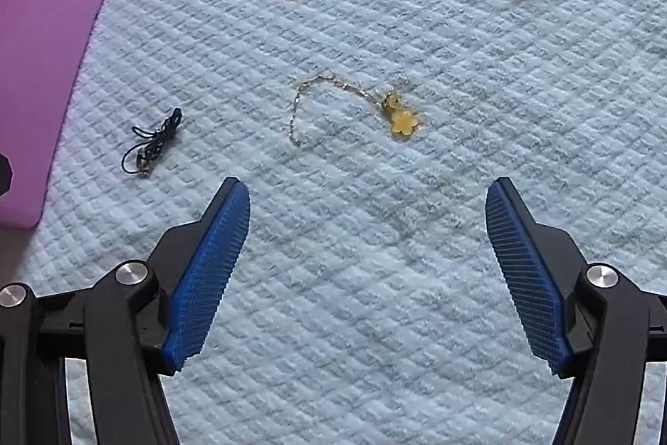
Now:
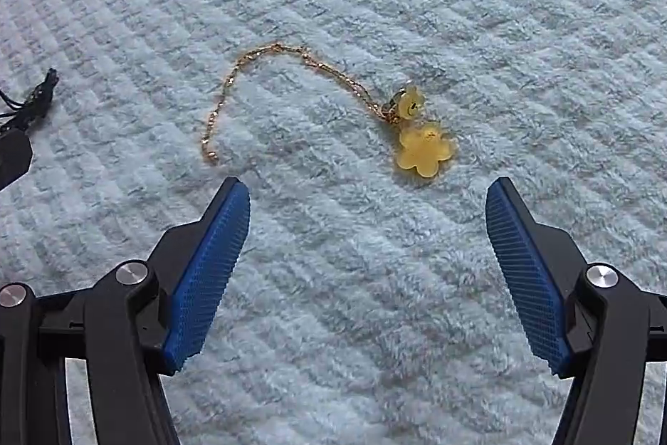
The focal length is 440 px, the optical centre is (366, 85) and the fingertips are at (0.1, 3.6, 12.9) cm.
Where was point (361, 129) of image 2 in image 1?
[372, 116]
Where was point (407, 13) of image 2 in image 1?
[387, 50]
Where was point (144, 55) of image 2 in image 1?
[237, 91]
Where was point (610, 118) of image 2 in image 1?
[501, 94]
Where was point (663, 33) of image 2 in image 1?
[539, 38]
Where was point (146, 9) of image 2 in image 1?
[228, 62]
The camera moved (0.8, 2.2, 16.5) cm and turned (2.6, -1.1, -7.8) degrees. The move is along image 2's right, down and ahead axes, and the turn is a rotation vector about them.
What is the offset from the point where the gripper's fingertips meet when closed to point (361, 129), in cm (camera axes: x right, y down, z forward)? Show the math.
In image 1: (372, 116)
Lens distortion: too large to triangulate
Depth ≈ 16.8 cm
Right of the camera = (x - centre x) · depth / focal length = (361 - 366) · 16.8 / 440 = -0.2 cm
Down from the camera = (y - centre y) · depth / focal length = (129 - 85) · 16.8 / 440 = 1.7 cm
From the fingertips = (right, down, depth) - fingertips = (-0.2, 1.7, 16.8) - (0.1, 3.6, 12.9) = (-0.3, -1.9, 3.9) cm
Would the fingertips close on that exact spot? no
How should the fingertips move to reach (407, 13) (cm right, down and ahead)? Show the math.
In image 1: (387, 50)
Lens distortion: small
Without the rotation = (387, 50) rotated by (-2.6, 1.1, 7.8) degrees = (399, 74)
Parallax in y = 74 - 13 = 61 px
Pixels from centre = 74 - 85 = -11 px
Depth = (focal length · move down - pixels from centre · move ahead) / parallax = (440 · 2.2 - (-11) · 16.5) / 61 = (968 - (-181.5)) / 61 = 1149.5 / 61 = 18.8 cm
Right of the camera = (x - centre x) · depth / focal length = (407 - 366) · 18.8 / 440 = 1.8 cm
Down from the camera = (y - centre y) · depth / focal length = (13 - 85) · 18.8 / 440 = -3.1 cm
From the fingertips = (right, down, depth) - fingertips = (1.8, -3.1, 18.8) - (0.1, 3.6, 12.9) = (1.7, -6.7, 5.9) cm
Would the fingertips close on that exact spot? no
